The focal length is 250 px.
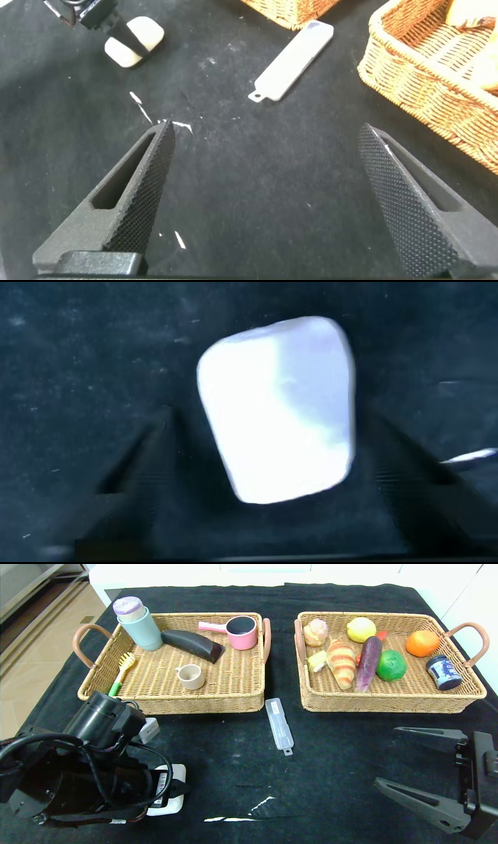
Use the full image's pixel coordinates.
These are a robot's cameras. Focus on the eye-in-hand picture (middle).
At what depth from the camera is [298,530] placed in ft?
0.573

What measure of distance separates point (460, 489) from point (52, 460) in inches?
6.63

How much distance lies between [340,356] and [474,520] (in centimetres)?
6.5

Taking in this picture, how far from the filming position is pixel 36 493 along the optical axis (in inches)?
5.28

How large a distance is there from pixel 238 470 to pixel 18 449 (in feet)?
0.351

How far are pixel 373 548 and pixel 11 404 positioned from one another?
245 millimetres

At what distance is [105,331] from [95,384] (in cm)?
2.4

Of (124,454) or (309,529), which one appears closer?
(124,454)

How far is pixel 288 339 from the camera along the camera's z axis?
0.092m

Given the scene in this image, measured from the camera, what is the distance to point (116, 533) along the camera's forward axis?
0.230 ft

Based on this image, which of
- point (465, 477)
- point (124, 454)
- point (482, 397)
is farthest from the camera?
point (465, 477)

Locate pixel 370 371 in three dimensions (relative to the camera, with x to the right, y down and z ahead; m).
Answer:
(0.061, -0.024, 0.120)

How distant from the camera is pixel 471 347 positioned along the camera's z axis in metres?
0.119

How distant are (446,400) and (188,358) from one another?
0.136m

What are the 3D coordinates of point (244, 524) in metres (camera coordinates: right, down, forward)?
(0.000, 0.069, 0.165)

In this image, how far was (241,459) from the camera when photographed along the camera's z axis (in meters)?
0.114

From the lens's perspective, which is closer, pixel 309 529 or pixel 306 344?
pixel 306 344

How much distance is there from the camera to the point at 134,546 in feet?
0.201

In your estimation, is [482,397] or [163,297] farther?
[482,397]

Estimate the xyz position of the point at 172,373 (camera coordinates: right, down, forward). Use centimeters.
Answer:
(-3.1, -2.1, 11.0)

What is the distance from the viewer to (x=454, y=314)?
11.0 centimetres

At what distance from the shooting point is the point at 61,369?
104mm

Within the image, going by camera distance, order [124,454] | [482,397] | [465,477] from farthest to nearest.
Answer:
[465,477] > [482,397] > [124,454]
